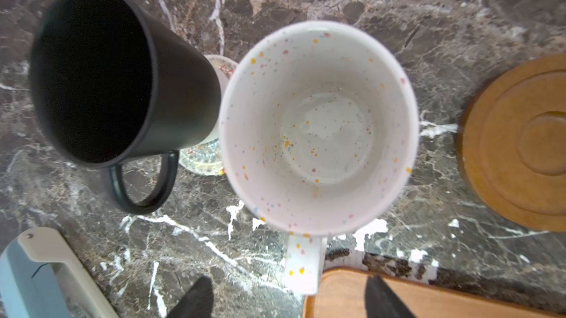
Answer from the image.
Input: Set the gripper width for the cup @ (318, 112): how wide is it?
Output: Around 8.9 cm.
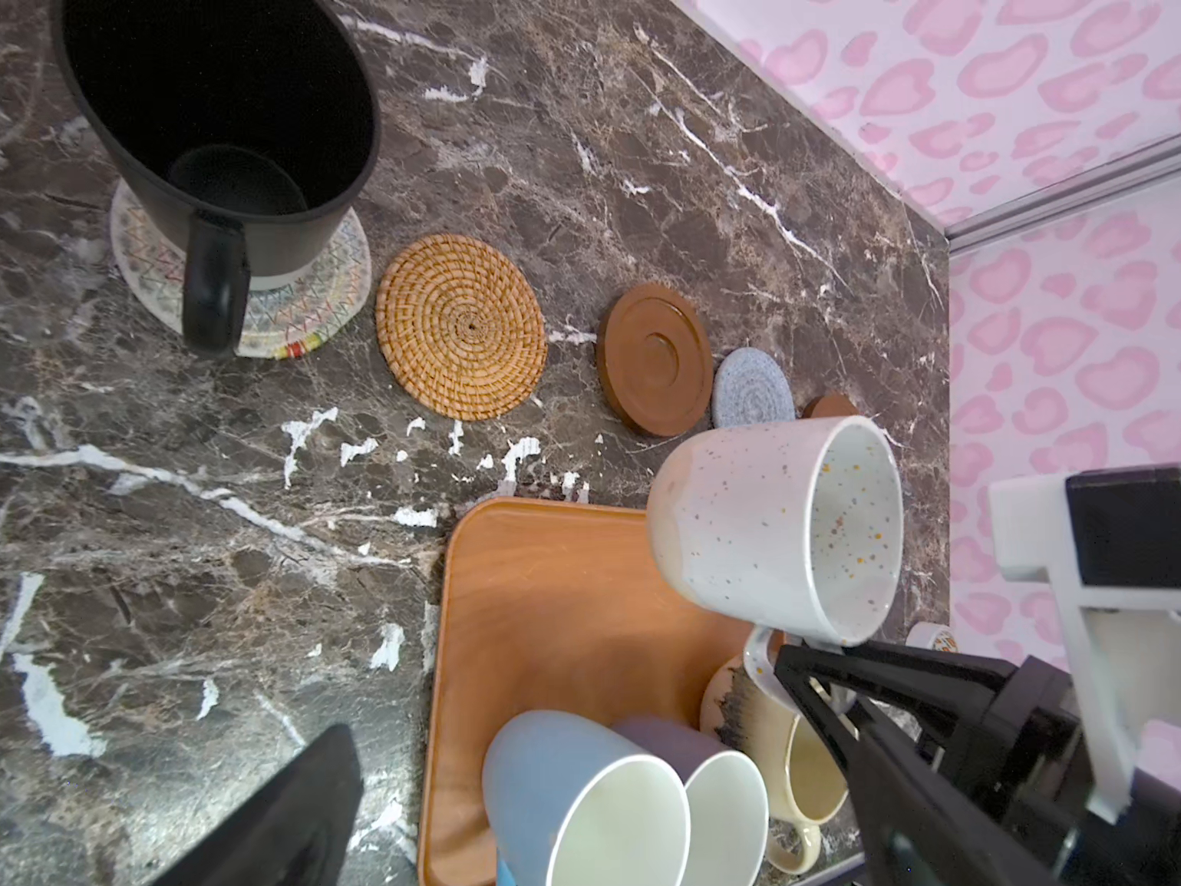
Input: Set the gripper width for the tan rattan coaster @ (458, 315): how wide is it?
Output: Around 10.3 cm.
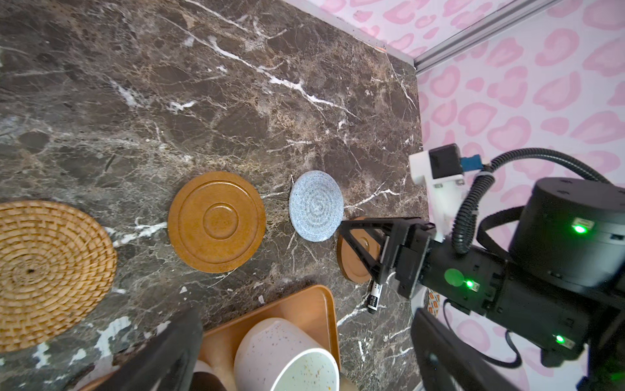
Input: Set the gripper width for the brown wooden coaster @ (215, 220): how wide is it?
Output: Around 10.6 cm.
